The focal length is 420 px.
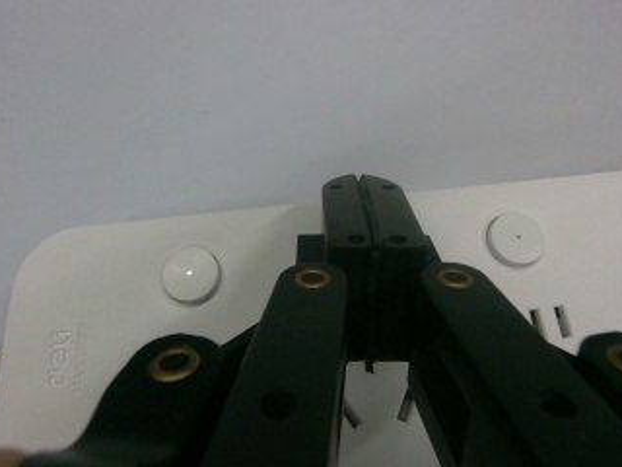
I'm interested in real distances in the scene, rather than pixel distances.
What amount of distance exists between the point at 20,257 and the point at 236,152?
0.080 metres

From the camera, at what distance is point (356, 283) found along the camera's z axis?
80 mm

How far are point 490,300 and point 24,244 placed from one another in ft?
0.483

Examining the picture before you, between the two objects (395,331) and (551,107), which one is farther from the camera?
(551,107)

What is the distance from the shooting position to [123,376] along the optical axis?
5.8 cm

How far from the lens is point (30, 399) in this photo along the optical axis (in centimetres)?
9.9

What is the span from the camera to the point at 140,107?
0.532ft

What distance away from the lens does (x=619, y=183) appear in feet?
0.369

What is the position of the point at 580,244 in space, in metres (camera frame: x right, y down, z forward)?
(0.071, 0.003, 0.107)

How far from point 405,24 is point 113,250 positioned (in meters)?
0.144

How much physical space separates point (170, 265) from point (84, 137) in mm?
83

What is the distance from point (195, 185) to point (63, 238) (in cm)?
4.8

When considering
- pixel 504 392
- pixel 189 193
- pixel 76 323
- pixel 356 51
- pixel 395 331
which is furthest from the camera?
pixel 356 51

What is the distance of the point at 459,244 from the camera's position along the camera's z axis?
108mm

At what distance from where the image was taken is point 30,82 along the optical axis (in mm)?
168

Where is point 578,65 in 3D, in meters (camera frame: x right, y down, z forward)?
(0.108, -0.068, 0.164)

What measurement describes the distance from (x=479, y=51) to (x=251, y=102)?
94 mm

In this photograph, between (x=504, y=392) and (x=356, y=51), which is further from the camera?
(x=356, y=51)

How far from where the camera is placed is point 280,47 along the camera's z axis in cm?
17.1

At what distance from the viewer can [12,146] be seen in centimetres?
15.8

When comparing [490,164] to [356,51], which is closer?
[490,164]

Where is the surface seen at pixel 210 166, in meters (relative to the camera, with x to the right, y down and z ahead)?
(-0.036, -0.024, 0.152)

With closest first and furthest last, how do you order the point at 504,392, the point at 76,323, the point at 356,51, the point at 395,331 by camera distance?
the point at 504,392, the point at 395,331, the point at 76,323, the point at 356,51
